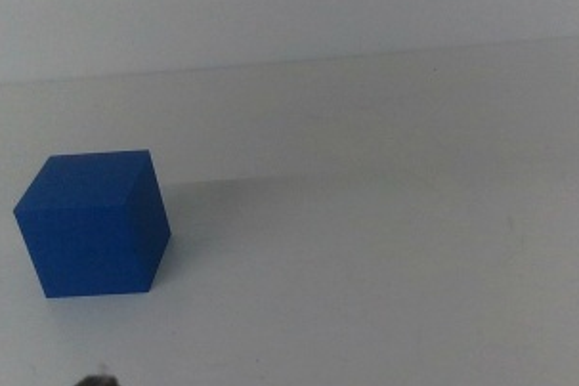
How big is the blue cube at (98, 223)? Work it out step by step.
Physical size ~ 7.3 cm
Edge pixels: (20, 228), (167, 219)
Apparent size = sqrt((167 - 20)**2 + (228 - 219)**2) = 147 px
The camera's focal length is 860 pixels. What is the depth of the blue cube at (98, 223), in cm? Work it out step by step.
Distance from the camera = focal length * physical size / apparent size = 860 * 7.3 / 147 = 42.7 cm
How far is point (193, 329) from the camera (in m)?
0.390
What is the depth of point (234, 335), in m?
0.384
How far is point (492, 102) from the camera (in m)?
0.560
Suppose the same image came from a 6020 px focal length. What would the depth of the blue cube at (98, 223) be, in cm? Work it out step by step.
Distance from the camera = focal length * physical size / apparent size = 6020 * 7.3 / 147 = 299.0 cm
